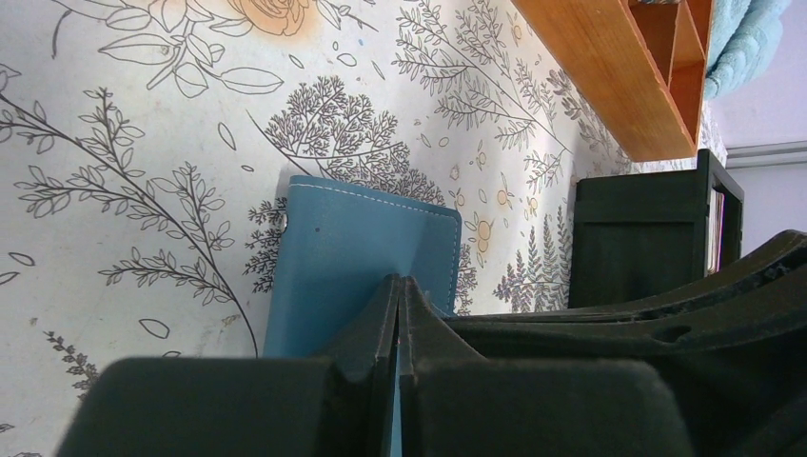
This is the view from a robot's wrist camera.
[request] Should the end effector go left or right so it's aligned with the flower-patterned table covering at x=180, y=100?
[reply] left
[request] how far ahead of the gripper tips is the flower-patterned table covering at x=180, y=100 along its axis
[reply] around 2cm
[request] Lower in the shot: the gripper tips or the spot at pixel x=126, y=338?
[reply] the spot at pixel x=126, y=338
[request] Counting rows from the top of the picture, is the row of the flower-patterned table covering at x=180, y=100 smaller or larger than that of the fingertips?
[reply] smaller
